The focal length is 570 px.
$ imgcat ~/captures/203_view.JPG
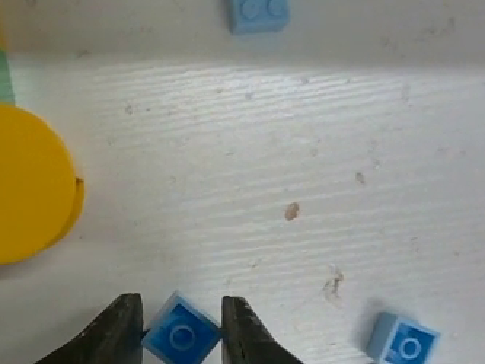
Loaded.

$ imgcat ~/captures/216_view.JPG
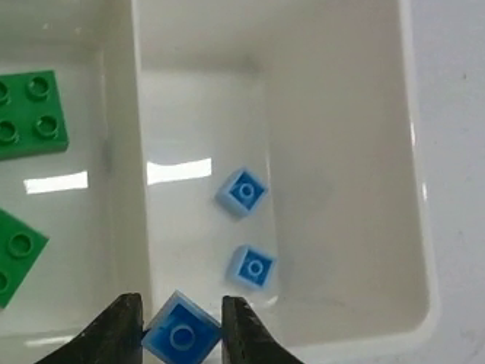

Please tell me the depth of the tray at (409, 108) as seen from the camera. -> 18.9 cm
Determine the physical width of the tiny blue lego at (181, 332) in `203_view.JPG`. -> 1.7 cm
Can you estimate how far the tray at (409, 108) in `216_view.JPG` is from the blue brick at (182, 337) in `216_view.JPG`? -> 10.9 cm
